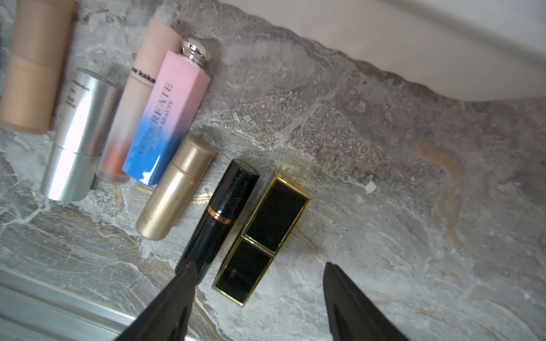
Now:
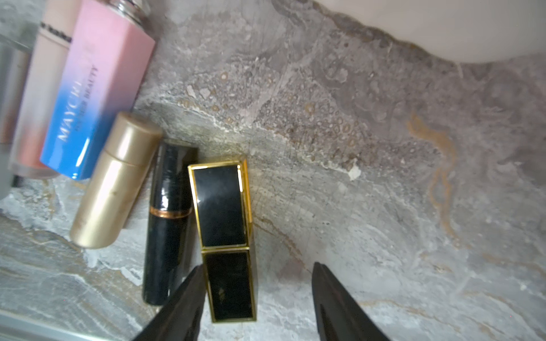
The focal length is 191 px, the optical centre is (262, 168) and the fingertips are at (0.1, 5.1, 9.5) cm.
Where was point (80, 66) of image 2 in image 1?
[160, 100]
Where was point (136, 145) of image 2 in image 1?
[196, 161]
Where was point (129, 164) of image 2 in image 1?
[188, 176]
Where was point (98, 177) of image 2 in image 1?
[165, 184]
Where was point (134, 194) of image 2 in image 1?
[187, 199]
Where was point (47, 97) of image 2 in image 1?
[131, 122]
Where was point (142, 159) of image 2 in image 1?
[198, 172]
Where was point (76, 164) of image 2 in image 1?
[149, 174]
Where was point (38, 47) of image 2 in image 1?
[128, 85]
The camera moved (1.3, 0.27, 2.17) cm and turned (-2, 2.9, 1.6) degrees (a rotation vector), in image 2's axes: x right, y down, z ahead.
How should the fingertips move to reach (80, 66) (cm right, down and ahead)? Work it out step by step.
In image 1: (160, 100)
Lens distortion: small
With the camera's turn undone = (160, 100) rotated by (2, -2.9, -1.6) degrees = (144, 93)
Shift in x = 144 − 80 = 64 px
Pixels from centre = 144 − 262 = -118 px
Depth = (focal length × move right − pixels from centre × move ahead) ÷ shift = (191 × 1.3 − (-118) × 2.17) ÷ 64 = (248.3 − (-256.06)) ÷ 64 = 504.36 ÷ 64 = 7.9 cm
Right of the camera ≈ -7.5 cm
Down from the camera ≈ -3.9 cm
Offset = (right, down, depth) − fingertips = (-7.5, -3.9, 7.9) − (0.1, 5.1, 9.5) = (-7.6, -9.0, -1.6) cm
Would the fingertips close on that exact spot? no
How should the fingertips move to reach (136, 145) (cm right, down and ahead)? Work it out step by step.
In image 1: (196, 161)
Lens distortion: small
With the camera's turn undone = (196, 161) rotated by (2, -2.9, -1.6) degrees = (185, 156)
Shift in x = 185 − 136 = 49 px
Pixels from centre = 185 − 262 = -77 px
Depth = (focal length × move right − pixels from centre × move ahead) ÷ shift = (191 × 1.3 − (-77) × 2.17) ÷ 49 = (248.3 − (-167.09)) ÷ 49 = 415.39 ÷ 49 = 8.5 cm
Right of the camera = (x − centre x) × depth ÷ focal length = (136 − 262) × 8.5 ÷ 191 = -5.6 cm
Down from the camera = (y − centre y) × depth ÷ focal length = (145 − 168) × 8.5 ÷ 191 = -1.0 cm
Offset = (right, down, depth) − fingertips = (-5.6, -1.0, 8.5) − (0.1, 5.1, 9.5) = (-5.7, -6.1, -1.0) cm
Would the fingertips close on that exact spot? no
